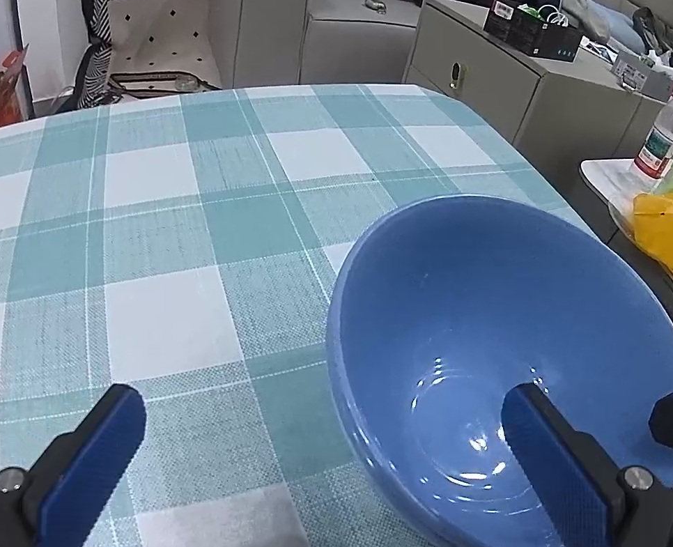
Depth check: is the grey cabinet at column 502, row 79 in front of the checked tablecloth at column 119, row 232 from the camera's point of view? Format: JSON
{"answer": false}
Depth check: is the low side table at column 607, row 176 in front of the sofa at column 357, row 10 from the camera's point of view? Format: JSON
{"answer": true}
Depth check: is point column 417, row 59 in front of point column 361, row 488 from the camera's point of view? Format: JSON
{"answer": false}
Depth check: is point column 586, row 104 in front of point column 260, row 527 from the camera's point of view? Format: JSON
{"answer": false}
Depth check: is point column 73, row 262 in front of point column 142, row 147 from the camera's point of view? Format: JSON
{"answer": true}
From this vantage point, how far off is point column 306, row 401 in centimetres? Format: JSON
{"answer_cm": 22.2}
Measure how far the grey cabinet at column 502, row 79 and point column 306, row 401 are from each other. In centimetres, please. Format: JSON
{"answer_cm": 71.8}
